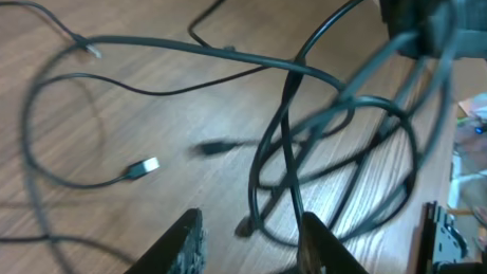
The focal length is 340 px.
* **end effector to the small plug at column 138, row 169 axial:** 21.0 centimeters.
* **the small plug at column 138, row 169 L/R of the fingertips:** Left.
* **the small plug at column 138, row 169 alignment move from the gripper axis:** Left: 11.7 centimeters, down: 13.8 centimeters.
